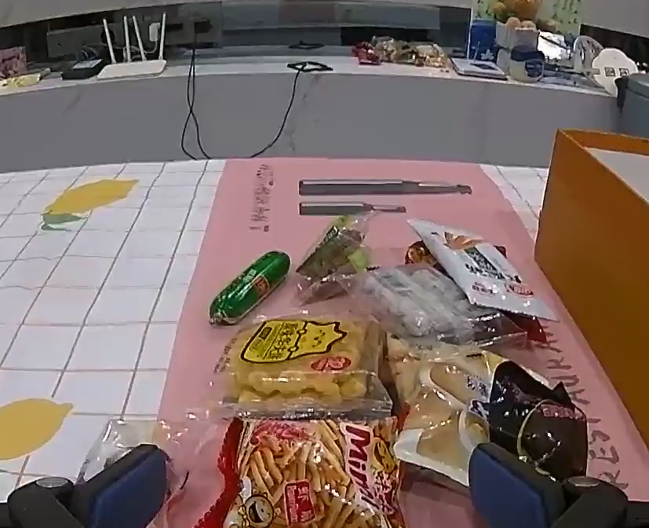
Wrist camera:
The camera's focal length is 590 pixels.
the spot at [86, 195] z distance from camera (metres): 0.567
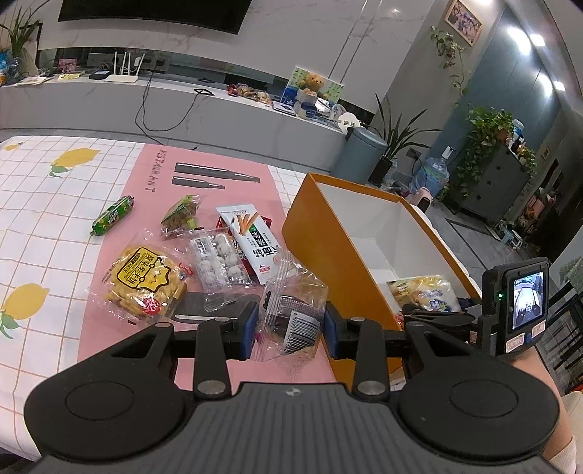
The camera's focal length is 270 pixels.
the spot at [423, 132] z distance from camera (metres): 2.044
